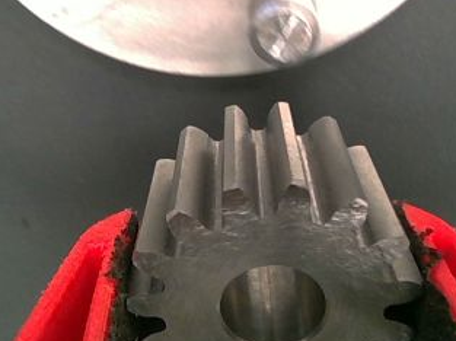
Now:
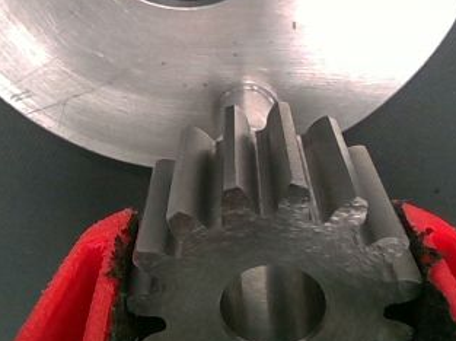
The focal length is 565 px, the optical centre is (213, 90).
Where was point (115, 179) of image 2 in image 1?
[158, 95]
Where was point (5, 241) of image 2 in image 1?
[56, 170]
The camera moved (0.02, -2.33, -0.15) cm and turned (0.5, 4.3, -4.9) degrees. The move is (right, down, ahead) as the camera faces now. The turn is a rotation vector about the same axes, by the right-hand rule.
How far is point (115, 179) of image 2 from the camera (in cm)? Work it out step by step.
Same point in image 1: (158, 95)
Lens distortion: small
Corrected for the turn = (158, 95) rotated by (-0.5, -4.3, 4.9) degrees = (114, 93)
Parallax in y = 93 − 179 = -86 px
Pixels from centre = 93 − 90 = 3 px
Depth = (focal length × move down − pixels from centre × move ahead) / parallax = (565 × (-2.33) − 3 × (-0.15)) / (-86) = (-1316.45 − (-0.45)) / (-86) = -1316 / (-86) = 15.3 cm
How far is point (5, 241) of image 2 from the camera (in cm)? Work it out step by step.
Same point in image 1: (56, 170)
Lens distortion: small
Corrected for the turn = (56, 170) rotated by (-0.5, -4.3, 4.9) degrees = (2, 161)
Parallax in y = 161 − 241 = -80 px
Pixels from centre = 161 − 90 = 71 px
Depth = (focal length × move down − pixels from centre × move ahead) / parallax = (565 × (-2.33) − 71 × (-0.15)) / (-80) = (-1316.45 − (-10.65)) / (-80) = -1305.8 / (-80) = 16.3 cm
